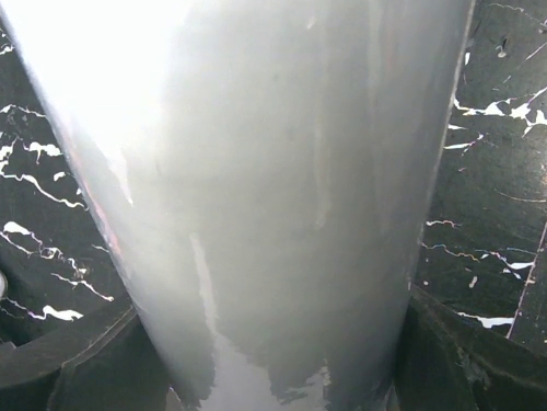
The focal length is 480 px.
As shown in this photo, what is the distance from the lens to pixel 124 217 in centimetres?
7.4

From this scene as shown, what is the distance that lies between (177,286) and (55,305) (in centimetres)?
34.3

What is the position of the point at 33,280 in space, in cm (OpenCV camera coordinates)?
(-19.2, 6.0, 38.2)

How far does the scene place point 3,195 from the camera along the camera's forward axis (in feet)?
1.256

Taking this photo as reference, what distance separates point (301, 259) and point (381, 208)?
0.015 m

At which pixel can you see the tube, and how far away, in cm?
(249, 177), 6.4 cm

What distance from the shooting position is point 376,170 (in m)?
0.068

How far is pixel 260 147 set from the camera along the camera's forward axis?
61 mm

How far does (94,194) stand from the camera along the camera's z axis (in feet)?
0.246

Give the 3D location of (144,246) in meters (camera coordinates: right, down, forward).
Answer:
(-0.020, 0.006, 0.076)

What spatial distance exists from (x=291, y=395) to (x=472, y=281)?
202mm

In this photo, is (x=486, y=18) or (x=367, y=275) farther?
(x=486, y=18)

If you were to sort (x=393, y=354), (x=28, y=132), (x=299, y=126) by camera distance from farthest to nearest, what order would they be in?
(x=28, y=132), (x=393, y=354), (x=299, y=126)

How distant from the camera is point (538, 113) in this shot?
0.246 meters

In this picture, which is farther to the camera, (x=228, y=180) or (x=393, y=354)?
(x=393, y=354)

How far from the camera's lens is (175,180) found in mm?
65

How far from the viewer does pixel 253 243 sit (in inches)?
2.76
